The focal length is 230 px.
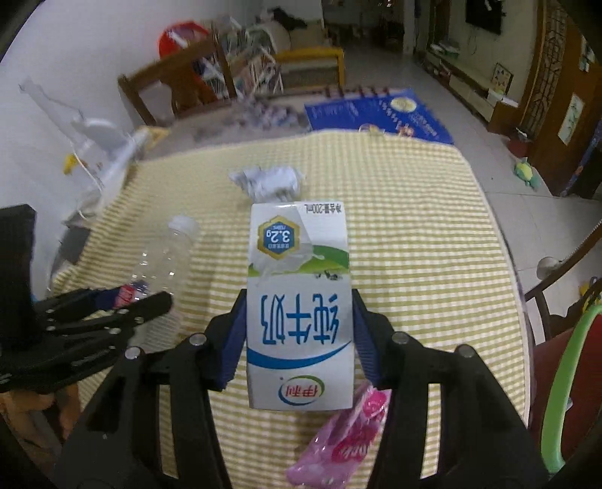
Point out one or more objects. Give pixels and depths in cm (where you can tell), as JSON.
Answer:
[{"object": "bottle", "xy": [165, 256]}, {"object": "green-rimmed chair", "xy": [567, 394]}, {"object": "pink plastic wrapper", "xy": [346, 440]}, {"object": "table", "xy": [414, 251], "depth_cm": 23.9}, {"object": "blue box", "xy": [380, 116], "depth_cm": 38.1}]

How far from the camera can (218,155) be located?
38.6 cm

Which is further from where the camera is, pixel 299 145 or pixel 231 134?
pixel 231 134

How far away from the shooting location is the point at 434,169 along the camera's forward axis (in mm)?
300

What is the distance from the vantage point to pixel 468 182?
0.28 meters

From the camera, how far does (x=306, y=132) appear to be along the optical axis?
391mm

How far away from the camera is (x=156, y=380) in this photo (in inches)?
2.37

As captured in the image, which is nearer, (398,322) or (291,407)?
(291,407)

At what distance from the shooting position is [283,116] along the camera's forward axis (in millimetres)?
437

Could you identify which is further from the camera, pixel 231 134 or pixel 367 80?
pixel 367 80

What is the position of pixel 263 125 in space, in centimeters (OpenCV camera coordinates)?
(-7.2, -22.4, 42.8)

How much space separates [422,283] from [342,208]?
0.521 feet

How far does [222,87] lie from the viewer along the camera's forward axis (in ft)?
2.71

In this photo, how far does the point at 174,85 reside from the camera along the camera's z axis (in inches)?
24.97

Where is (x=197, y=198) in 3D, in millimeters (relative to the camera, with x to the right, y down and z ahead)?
(-157, -57, 329)

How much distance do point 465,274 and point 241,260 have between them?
26.2cm

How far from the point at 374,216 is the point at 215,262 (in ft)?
0.65

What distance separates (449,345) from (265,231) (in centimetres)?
20.9
